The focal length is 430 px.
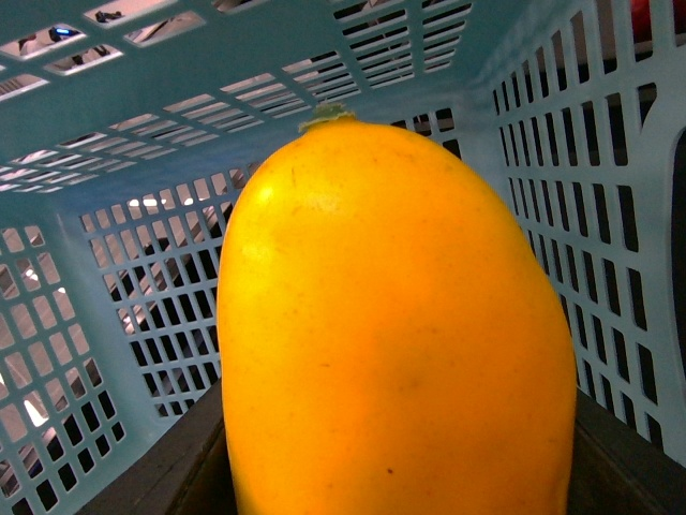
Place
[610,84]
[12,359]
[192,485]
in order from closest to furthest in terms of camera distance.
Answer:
1. [192,485]
2. [610,84]
3. [12,359]

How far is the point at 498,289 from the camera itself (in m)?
0.06

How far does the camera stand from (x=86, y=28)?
0.369 ft

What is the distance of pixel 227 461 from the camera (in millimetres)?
72

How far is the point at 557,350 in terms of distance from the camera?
6.6 cm

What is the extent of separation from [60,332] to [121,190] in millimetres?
109

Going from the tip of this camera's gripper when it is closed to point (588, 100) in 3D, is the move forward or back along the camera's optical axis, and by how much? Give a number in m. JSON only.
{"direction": "forward", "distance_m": 0.037}

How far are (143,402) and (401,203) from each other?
35.5cm

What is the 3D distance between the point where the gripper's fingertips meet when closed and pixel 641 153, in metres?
0.10

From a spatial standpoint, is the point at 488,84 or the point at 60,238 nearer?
the point at 488,84

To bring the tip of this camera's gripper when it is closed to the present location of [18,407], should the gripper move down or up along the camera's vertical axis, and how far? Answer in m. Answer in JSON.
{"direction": "down", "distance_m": 0.067}

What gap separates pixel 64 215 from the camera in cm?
30.4

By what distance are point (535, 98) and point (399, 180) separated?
142 mm

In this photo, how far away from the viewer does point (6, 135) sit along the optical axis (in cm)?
16.6

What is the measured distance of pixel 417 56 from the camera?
0.19 meters

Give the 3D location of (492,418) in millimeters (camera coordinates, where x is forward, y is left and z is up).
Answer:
(60, -21, -22)

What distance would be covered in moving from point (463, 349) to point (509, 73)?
173mm

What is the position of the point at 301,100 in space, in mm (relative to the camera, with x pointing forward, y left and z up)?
(212, 21, 81)

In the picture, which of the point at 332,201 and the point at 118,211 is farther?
the point at 118,211

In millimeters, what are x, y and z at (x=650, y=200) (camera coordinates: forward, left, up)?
(121, -88, 18)

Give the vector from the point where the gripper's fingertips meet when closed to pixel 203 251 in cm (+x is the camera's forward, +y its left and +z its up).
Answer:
(20.2, 10.7, 3.0)

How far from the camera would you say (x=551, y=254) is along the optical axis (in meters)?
0.21

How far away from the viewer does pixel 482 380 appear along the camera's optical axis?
60 millimetres

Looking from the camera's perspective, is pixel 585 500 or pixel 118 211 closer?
pixel 585 500

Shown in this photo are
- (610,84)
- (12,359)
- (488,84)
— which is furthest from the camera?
(12,359)

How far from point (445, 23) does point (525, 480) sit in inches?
6.05

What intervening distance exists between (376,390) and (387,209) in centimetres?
2.5
